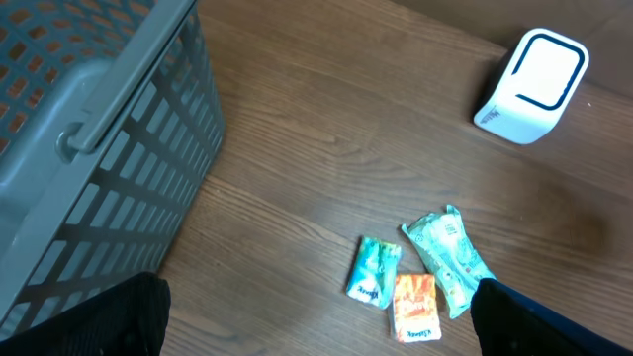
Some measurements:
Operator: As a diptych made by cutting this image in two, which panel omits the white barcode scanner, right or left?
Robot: left
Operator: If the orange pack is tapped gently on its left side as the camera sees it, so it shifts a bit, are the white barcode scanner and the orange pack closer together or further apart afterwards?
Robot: closer together
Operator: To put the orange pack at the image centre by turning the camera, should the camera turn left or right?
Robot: right
